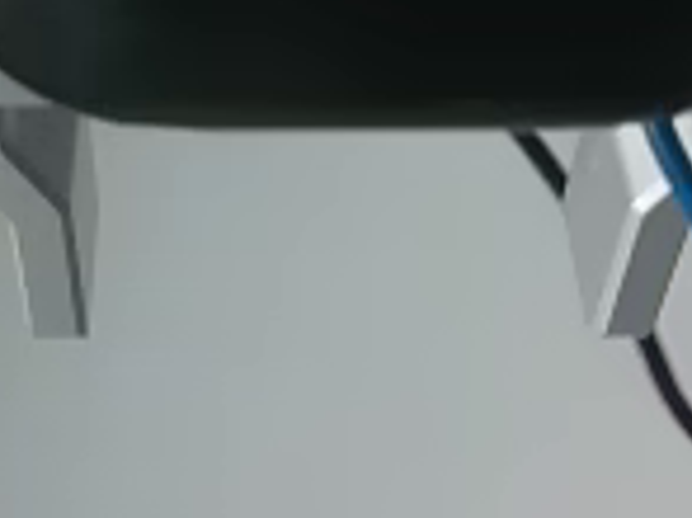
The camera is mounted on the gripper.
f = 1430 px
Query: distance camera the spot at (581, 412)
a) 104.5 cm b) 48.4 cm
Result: a
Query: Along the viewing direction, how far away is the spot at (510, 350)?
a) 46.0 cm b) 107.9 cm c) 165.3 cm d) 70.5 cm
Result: b
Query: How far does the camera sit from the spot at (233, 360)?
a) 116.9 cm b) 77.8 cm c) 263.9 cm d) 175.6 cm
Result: a
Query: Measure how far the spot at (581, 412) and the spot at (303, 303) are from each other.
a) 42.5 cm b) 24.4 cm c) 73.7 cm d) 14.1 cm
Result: b
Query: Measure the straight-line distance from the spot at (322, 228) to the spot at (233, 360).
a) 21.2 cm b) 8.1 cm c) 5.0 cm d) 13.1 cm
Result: d
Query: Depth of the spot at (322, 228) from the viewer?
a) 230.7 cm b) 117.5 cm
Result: b
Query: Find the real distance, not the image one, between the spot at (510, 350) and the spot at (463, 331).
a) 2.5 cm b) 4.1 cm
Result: b
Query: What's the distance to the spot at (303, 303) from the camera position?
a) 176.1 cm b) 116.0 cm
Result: b
